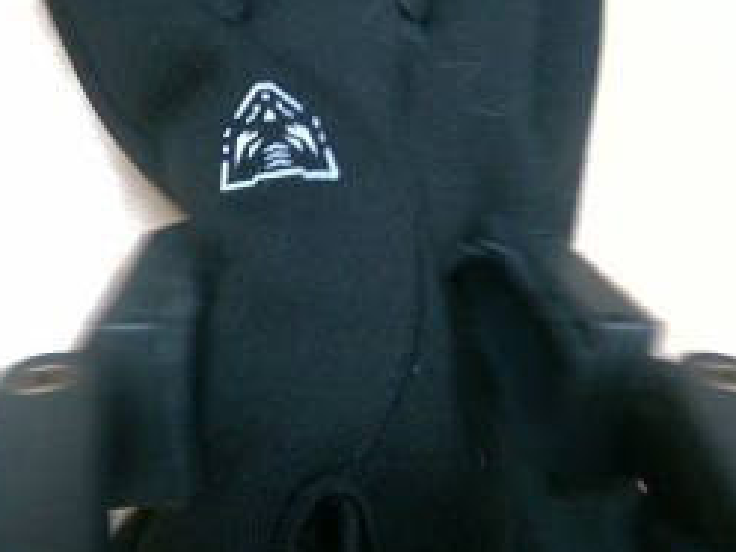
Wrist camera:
- range to the glove @ (342, 224): 10.1 centimetres
- distance the spot at (301, 250) to the glove @ (342, 224): 0.8 centimetres
- the spot at (517, 176) range from camera: 11.6 centimetres
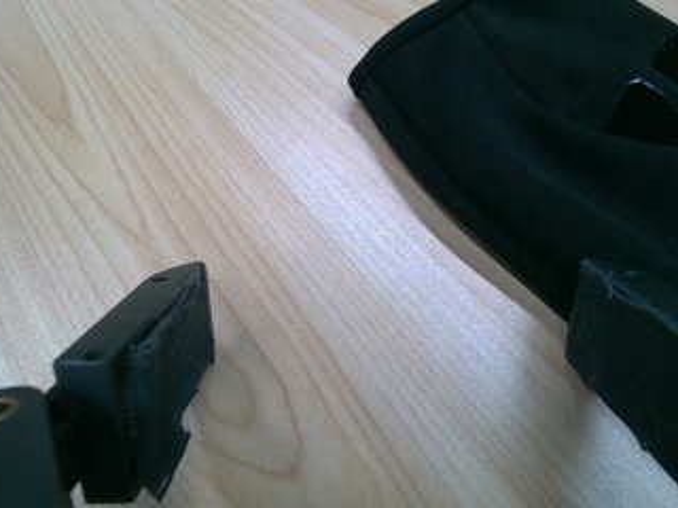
- range to the black glove @ (556, 136): 10.1 centimetres
- distance the spot at (45, 367) to the black glove @ (556, 136): 12.3 centimetres
- the spot at (276, 293) range from camera: 10.9 centimetres
